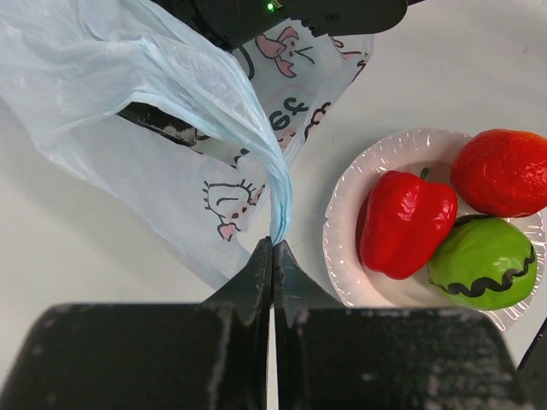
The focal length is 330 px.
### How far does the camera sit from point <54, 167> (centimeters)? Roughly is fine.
~34 centimeters

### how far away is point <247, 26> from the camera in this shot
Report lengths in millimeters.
~193 millimeters

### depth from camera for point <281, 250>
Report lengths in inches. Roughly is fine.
~5 inches

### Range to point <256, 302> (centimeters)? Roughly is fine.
~8 centimeters

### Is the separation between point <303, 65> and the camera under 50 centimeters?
yes

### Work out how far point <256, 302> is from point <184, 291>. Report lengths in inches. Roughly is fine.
~11 inches

